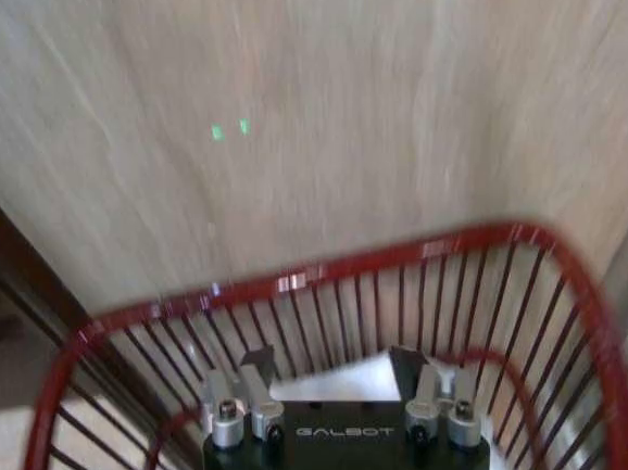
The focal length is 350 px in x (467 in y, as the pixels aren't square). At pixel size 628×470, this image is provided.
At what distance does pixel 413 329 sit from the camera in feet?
1.062

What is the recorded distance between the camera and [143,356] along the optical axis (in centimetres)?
32.7

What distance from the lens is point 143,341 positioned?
315 mm

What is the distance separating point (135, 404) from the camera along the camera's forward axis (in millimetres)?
335

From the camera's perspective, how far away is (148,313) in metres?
0.289

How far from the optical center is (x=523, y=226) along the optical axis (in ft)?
0.858

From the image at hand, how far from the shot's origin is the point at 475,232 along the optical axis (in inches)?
10.21

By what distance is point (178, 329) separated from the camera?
31.2cm

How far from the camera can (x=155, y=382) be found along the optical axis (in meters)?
0.349
